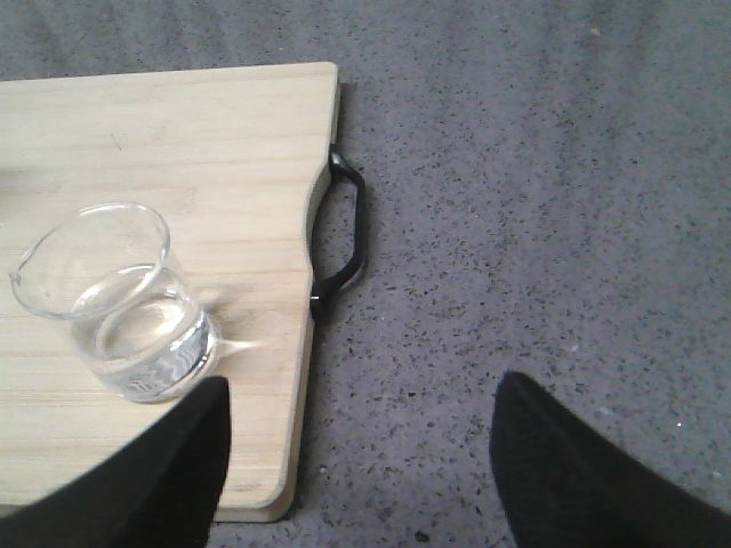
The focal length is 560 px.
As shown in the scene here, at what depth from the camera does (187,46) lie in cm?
43.8

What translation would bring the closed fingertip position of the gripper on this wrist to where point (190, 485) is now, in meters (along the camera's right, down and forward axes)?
(-0.030, 0.005, -0.025)

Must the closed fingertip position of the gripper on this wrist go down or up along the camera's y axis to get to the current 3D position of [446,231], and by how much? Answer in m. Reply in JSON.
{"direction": "up", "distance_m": 0.048}

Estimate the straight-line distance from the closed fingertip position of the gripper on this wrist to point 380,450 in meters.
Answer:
0.10

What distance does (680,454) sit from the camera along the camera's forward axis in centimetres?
20.4

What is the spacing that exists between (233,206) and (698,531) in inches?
9.84

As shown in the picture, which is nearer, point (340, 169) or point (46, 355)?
point (46, 355)

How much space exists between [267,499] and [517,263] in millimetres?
155

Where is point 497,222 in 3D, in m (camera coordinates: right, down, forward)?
(0.066, -0.021, 0.288)

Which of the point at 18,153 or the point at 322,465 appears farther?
the point at 18,153

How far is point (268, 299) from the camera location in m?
0.24

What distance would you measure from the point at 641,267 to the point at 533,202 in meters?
0.06

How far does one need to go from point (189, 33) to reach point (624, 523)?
47.4 centimetres

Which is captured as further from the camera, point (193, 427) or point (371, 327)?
point (371, 327)

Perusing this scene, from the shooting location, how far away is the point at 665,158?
309 millimetres

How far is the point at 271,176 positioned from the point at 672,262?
201mm

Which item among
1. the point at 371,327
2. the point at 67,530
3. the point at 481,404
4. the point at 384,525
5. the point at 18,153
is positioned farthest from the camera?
the point at 18,153

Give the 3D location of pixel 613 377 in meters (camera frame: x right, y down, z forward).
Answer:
(0.098, 0.046, 0.226)

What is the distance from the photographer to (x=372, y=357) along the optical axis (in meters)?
0.24

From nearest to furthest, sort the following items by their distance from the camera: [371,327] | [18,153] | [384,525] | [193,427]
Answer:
[193,427] → [384,525] → [371,327] → [18,153]

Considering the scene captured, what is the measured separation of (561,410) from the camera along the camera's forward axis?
99 mm

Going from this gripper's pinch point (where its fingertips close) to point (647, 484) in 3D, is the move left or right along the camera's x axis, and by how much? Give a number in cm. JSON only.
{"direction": "right", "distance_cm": 3.7}

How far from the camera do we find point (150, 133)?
33.2 cm

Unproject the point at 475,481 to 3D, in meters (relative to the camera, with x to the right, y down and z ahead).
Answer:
(0.039, 0.079, 0.204)

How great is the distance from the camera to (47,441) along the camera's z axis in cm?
20.8

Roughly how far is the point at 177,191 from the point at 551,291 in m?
0.19

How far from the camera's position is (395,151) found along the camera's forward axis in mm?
332
